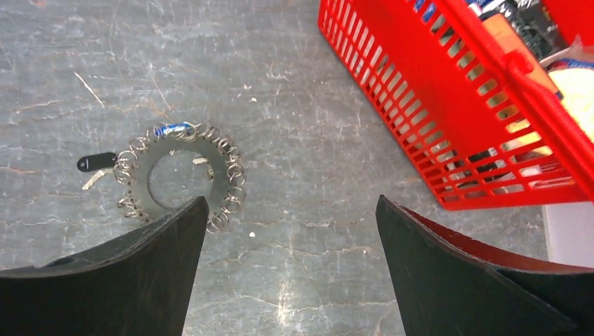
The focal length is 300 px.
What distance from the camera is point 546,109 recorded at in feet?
0.796

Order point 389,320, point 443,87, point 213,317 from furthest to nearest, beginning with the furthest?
point 389,320 → point 213,317 → point 443,87

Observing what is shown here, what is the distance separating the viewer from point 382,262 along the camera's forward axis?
1.385 feet

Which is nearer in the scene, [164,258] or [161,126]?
[164,258]

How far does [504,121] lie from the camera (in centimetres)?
29.1

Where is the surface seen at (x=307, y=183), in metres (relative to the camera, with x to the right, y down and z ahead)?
(0.018, 0.021, 0.438)

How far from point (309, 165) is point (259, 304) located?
0.200 metres

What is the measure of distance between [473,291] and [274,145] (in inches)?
15.32

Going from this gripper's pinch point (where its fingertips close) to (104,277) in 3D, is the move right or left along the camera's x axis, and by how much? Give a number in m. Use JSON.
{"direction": "left", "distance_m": 0.042}

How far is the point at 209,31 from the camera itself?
0.489 metres

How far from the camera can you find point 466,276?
7.3 centimetres

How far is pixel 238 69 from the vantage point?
476 millimetres

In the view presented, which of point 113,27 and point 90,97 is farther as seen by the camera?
point 113,27

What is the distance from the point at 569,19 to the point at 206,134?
0.528 meters

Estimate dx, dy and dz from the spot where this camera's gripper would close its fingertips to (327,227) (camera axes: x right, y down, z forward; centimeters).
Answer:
(4.6, 6.5, 27.4)

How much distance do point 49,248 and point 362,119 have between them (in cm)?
45.7

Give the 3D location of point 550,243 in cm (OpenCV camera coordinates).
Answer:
(41.1, 12.2, 48.2)

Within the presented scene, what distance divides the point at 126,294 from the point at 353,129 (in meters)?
0.434

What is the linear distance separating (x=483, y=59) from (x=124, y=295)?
31.4cm

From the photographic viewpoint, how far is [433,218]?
0.457 meters

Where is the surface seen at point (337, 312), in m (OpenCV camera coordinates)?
(0.055, 0.188, 0.391)

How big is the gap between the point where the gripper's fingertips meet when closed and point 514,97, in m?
0.237

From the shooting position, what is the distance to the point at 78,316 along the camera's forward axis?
0.202ft

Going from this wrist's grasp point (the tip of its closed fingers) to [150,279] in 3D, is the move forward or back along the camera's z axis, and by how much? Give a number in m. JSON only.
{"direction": "back", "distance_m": 0.059}

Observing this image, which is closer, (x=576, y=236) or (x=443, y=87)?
(x=443, y=87)

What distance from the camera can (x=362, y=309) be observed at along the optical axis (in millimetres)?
397

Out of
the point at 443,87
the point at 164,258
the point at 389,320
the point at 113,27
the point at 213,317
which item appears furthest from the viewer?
the point at 113,27
